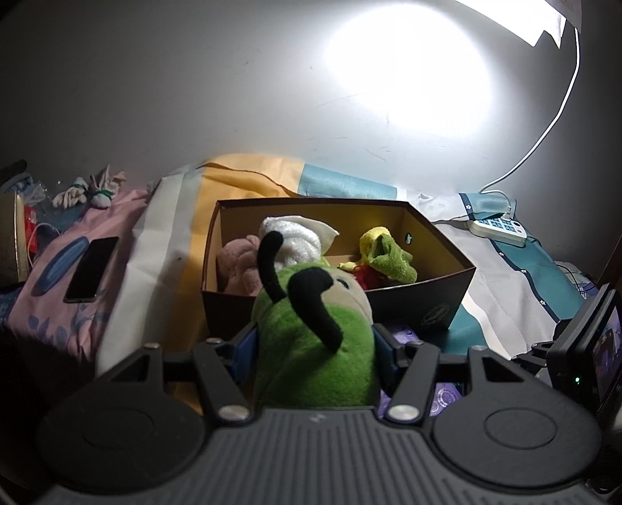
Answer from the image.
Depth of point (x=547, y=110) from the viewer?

58.4 cm

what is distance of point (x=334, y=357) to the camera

10.3 cm

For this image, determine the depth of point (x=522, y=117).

60.1 cm

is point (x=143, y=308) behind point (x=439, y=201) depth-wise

No

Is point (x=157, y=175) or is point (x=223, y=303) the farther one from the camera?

Point (x=157, y=175)

